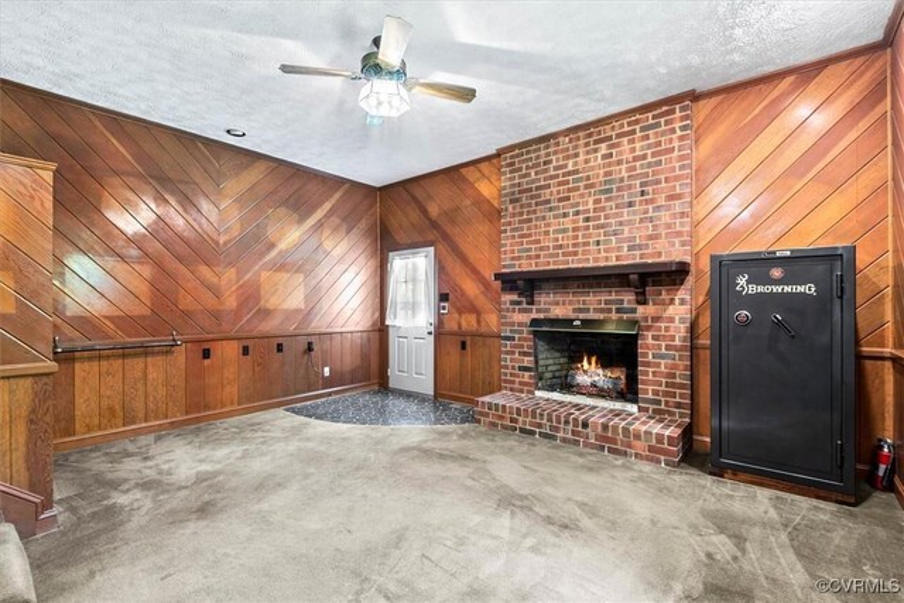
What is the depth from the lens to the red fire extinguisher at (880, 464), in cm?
266.5
